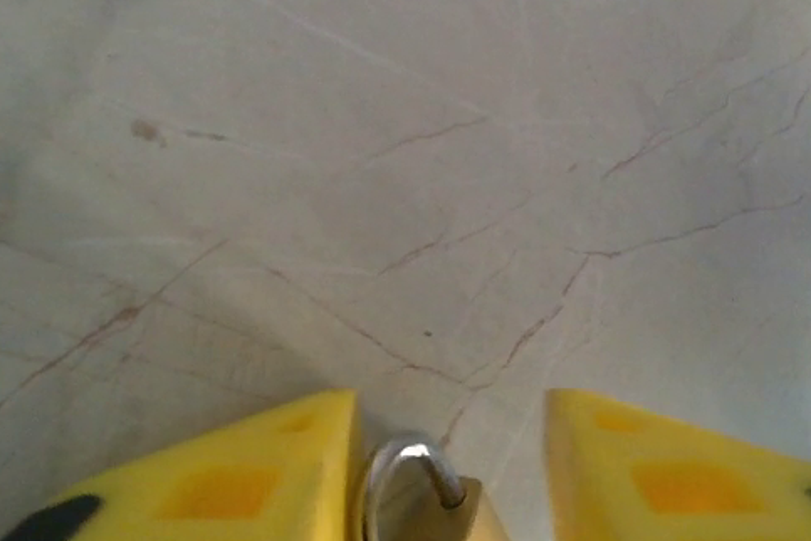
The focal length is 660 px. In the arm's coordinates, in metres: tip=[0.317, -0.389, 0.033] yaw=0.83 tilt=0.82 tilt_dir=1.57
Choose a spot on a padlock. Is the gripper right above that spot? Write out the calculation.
Padlock: pixel (422, 526)
Spot straight below the gripper: (403, 406)
Offset right in the picture ≈ 0.002 m
Offset up in the picture ≈ -0.017 m
Picture right, in the arm's axes = (cos(yaw), sin(yaw)) = (cos(0.83), sin(0.83)) = (0.675, 0.738)
Picture up, in the arm's axes = (-sin(yaw), cos(yaw)) = (-0.738, 0.675)
Move = offset right · picture right + offset up · picture up = 0.002 · (0.675, 0.738) + (-0.017) · (-0.738, 0.675) = (0.014, -0.010) m
Goal = tip + move = (0.317, -0.389) + (0.014, -0.010) = (0.331, -0.399) m
Length of the move = √(0.014² + (-0.010)²) = 0.017 m
Lined up (within 0.02 m)? 0.017 < 0.02, so yes
